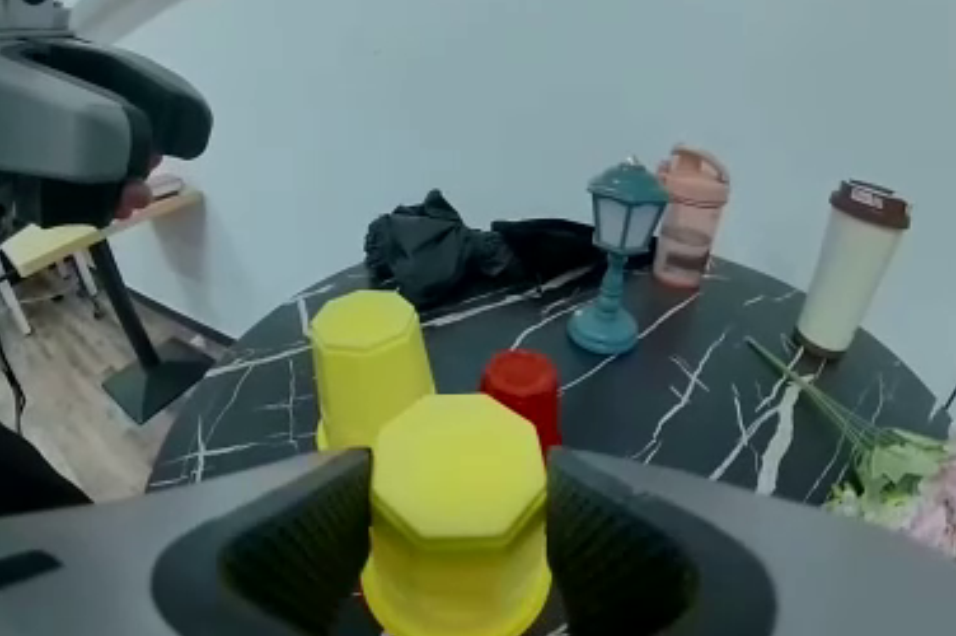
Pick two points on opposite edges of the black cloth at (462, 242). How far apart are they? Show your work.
True size ≈ 29.8 cm
Edges: (366, 263), (567, 221)
Size in pixels = √((567 − 366)² + (263 − 221)²) = 205 px
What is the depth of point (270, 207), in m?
1.040
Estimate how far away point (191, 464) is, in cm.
25.4
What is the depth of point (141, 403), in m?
1.187
